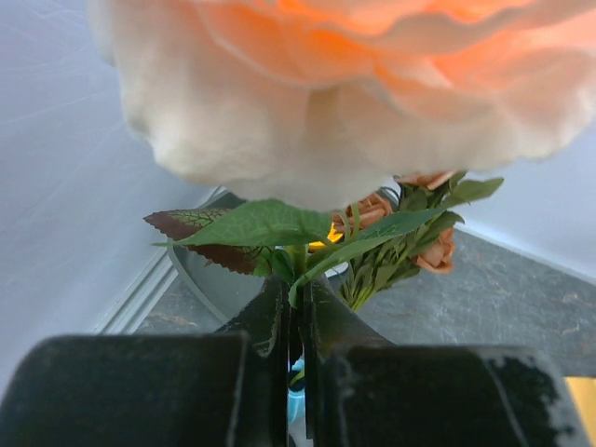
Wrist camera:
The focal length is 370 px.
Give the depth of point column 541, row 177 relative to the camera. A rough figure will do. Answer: 58 centimetres
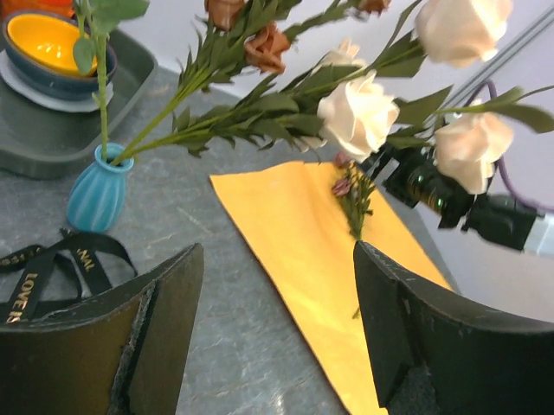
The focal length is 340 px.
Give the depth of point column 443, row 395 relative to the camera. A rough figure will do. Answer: 7 centimetres
